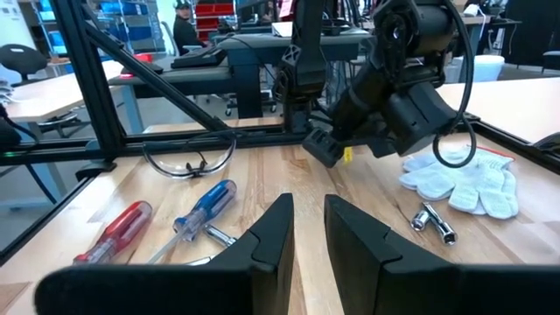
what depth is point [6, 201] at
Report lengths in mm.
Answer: 1867 millimetres
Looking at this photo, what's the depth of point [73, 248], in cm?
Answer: 32.2 centimetres
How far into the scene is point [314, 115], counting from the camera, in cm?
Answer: 55.9 centimetres
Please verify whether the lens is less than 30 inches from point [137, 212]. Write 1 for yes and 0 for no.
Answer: 1
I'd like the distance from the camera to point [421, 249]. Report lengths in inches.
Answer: 2.6 inches
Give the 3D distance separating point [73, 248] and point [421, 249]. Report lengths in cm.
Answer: 38.4 centimetres
